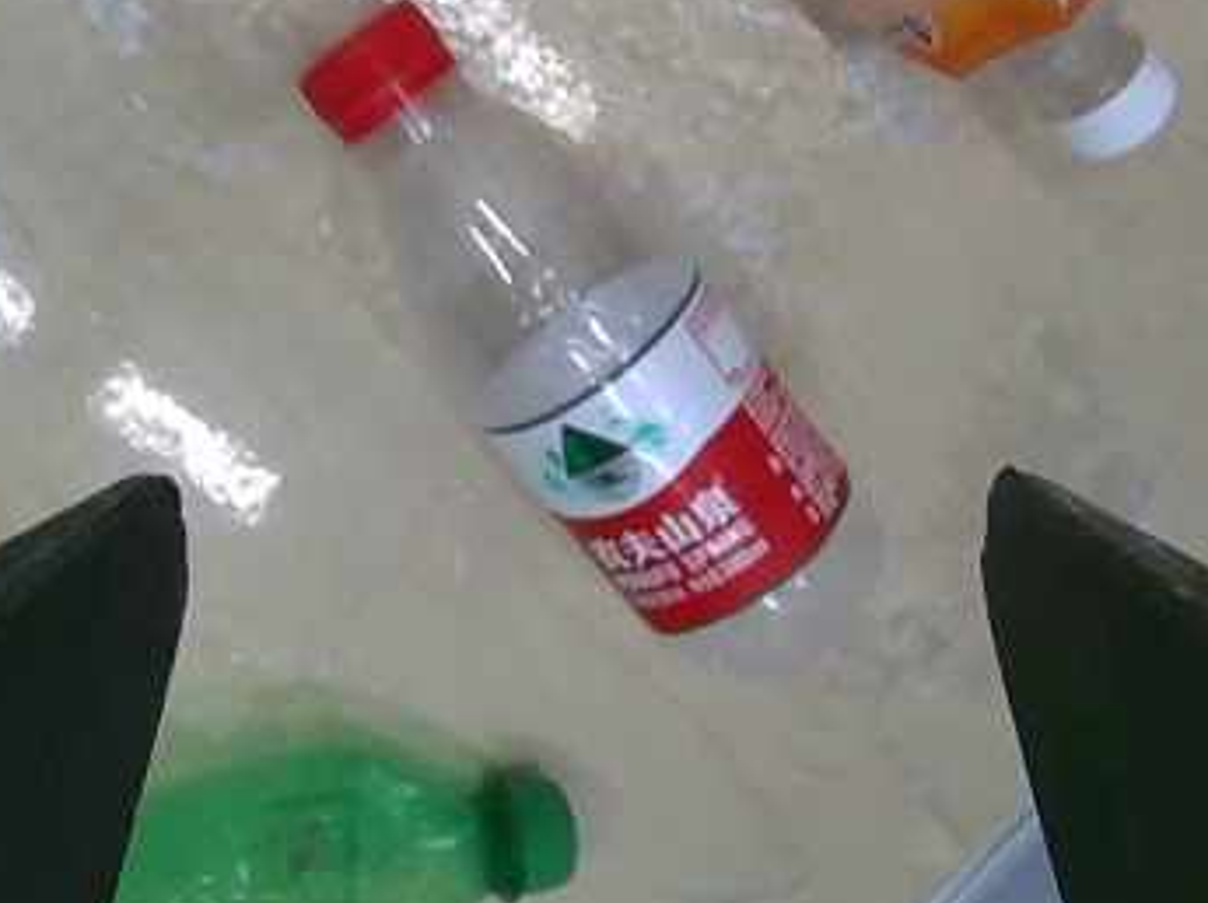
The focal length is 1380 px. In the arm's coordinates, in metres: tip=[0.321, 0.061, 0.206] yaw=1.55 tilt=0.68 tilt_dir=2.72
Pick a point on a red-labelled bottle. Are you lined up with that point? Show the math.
Red-labelled bottle: pixel (604, 365)
Where the gripper would land, going straight down: (343, 203)
Gap right in the picture: about 0.047 m
Gap up in the picture: about -0.027 m
Picture right, in the arm's axes = (cos(yaw), sin(yaw)) = (cos(1.55), sin(1.55)) = (0.021, 1.000)
Picture up, in the arm's axes = (-sin(yaw), cos(yaw)) = (-1.000, 0.021)
Move = gap right * picture right + gap up * picture up = 0.047 * (0.021, 1.000) + (-0.027) * (-1.000, 0.021) = (0.028, 0.046) m
New position = tip + move = (0.321, 0.061) + (0.028, 0.046) = (0.349, 0.107) m
Length of the move = sqrt(0.028^2 + 0.046^2) = 0.054 m
Lined up (within 0.02 m)? 0.054 >= 0.02, so no
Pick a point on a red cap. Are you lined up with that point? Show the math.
Red cap: pixel (393, 57)
Where the gripper would land, going straight down: (343, 203)
Gap right in the picture: about 0.007 m
Gap up in the picture: about 0.037 m
Picture right, in the arm's axes = (cos(yaw), sin(yaw)) = (cos(1.55), sin(1.55)) = (0.021, 1.000)
Picture up, in the arm's axes = (-sin(yaw), cos(yaw)) = (-1.000, 0.021)
Move = gap right * picture right + gap up * picture up = 0.007 * (0.021, 1.000) + 0.037 * (-1.000, 0.021) = (-0.037, 0.008) m
New position = tip + move = (0.321, 0.061) + (-0.037, 0.008) = (0.284, 0.069) m
Length of the move = sqrt((-0.037)^2 + 0.008^2) = 0.038 m
Lined up (within 0.02 m)? 0.038 >= 0.02, so no
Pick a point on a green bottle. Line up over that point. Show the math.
Green bottle: pixel (292, 869)
Where the gripper would land, going straight down: (343, 203)
Gap right in the picture: about -0.025 m
Gap up in the picture: about -0.152 m
Picture right, in the arm's axes = (cos(yaw), sin(yaw)) = (cos(1.55), sin(1.55)) = (0.021, 1.000)
Picture up, in the arm's axes = (-sin(yaw), cos(yaw)) = (-1.000, 0.021)
Move = gap right * picture right + gap up * picture up = -0.025 * (0.021, 1.000) + (-0.152) * (-1.000, 0.021) = (0.151, -0.028) m
New position = tip + move = (0.321, 0.061) + (0.151, -0.028) = (0.472, 0.033) m
Length of the move = sqrt(0.151^2 + (-0.028)^2) = 0.154 m
Lined up to begin with (within 0.02 m)? 0.154 >= 0.02, so no
